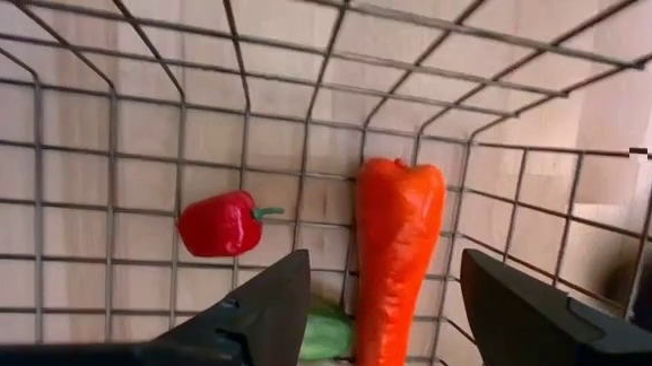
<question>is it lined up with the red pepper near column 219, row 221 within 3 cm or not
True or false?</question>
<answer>false</answer>
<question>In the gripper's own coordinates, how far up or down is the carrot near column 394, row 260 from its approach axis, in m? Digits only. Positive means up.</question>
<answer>-0.03</answer>
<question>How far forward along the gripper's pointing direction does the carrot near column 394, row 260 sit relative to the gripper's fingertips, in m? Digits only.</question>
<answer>0.05</answer>
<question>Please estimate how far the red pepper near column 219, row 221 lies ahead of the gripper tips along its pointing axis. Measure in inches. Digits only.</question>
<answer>2</answer>
